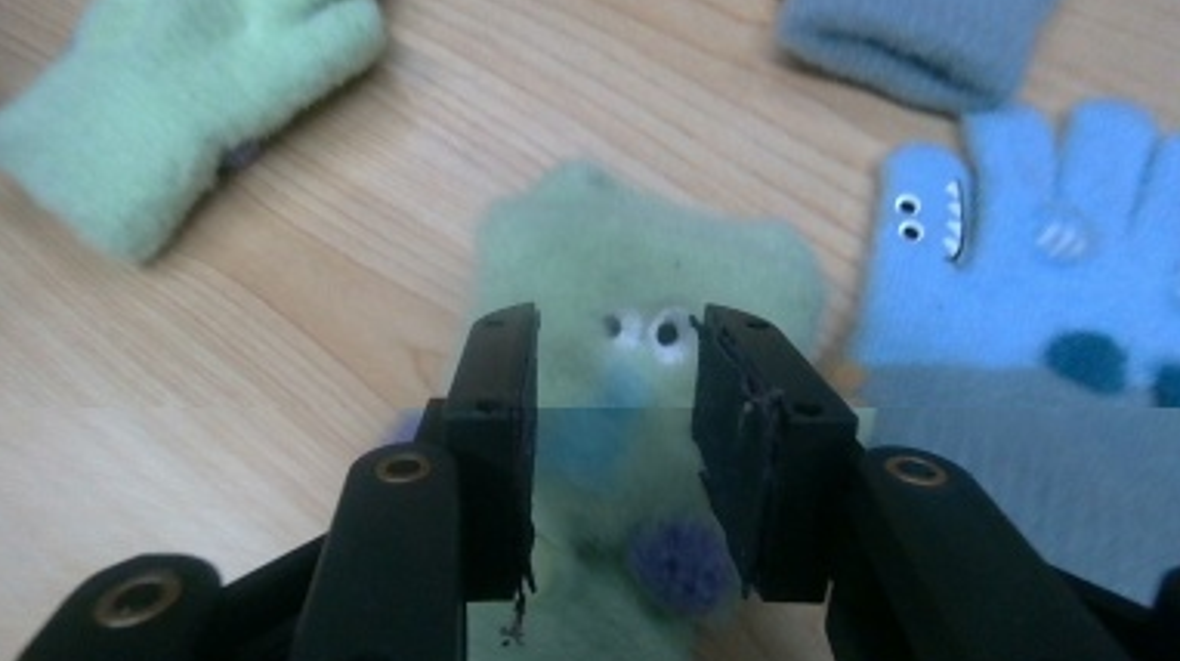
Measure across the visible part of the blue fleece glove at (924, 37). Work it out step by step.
Real size ≈ 5.8 cm
Edges: (779, 37), (1033, 37)
Size in pixels = 1033 − 779 = 254 px
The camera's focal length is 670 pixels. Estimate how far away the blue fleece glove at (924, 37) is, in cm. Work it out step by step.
Depth = focal length × real size / size in pixels = 670 × 5.8 / 254 = 15.3 cm
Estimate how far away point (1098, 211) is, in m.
0.145
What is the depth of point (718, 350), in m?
0.091
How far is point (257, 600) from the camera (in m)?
0.063
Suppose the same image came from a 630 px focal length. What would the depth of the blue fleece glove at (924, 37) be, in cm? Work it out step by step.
Depth = focal length × real size / size in pixels = 630 × 5.8 / 254 = 14.4 cm
